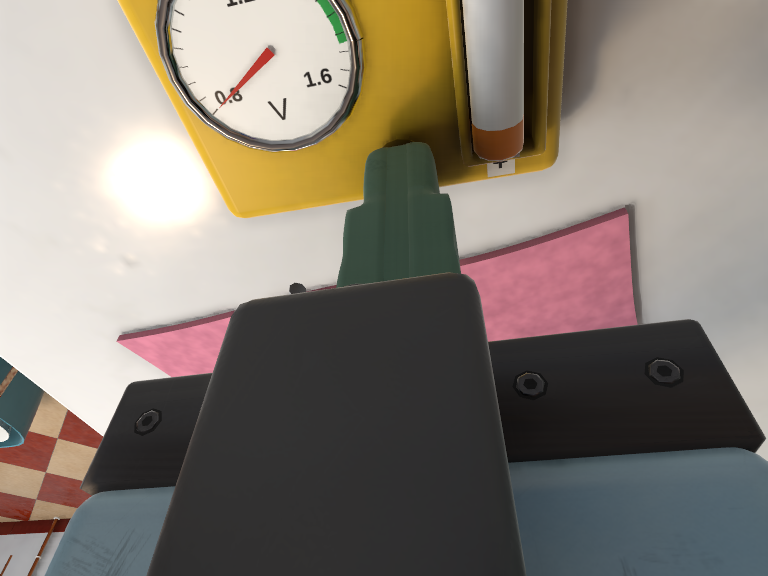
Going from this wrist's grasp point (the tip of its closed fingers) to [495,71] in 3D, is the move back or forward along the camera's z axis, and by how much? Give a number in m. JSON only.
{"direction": "back", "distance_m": 0.036}

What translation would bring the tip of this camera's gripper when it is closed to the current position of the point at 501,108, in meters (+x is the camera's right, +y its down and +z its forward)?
(0.024, -0.013, -0.030)

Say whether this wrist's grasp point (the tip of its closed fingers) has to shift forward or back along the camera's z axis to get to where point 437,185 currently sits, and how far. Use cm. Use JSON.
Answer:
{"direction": "back", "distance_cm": 1.9}

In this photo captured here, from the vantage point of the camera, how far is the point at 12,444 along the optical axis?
176.6cm

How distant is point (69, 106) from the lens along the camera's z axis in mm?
172

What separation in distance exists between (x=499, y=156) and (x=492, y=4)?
3.9 cm

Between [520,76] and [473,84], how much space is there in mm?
12

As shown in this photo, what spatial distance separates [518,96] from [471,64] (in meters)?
0.015

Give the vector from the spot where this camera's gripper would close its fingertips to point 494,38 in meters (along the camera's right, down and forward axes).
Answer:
(0.019, -0.025, -0.042)

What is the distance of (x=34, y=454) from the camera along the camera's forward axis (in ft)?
7.585

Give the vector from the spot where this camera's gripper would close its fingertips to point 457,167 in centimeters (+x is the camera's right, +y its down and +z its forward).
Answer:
(1.8, -0.6, 0.5)

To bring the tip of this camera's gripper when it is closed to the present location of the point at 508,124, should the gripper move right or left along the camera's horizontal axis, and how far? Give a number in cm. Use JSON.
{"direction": "right", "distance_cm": 2.7}

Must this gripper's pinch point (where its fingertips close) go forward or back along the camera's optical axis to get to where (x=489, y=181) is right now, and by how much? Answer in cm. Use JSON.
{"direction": "forward", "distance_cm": 3.6}

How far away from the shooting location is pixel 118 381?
299 millimetres

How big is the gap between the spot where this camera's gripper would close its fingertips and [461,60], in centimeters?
4.1

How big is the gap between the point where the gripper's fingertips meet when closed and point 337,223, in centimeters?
5.9

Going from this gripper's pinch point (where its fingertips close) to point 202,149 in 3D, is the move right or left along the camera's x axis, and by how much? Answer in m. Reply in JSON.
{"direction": "left", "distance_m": 0.067}

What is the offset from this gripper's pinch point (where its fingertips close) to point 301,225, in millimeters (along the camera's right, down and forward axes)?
(-43, 7, 54)

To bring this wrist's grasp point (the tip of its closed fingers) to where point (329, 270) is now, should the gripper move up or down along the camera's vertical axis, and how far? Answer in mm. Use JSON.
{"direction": "down", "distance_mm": 26}

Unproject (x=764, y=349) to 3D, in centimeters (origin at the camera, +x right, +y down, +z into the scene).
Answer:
(21.0, 3.4, 26.2)
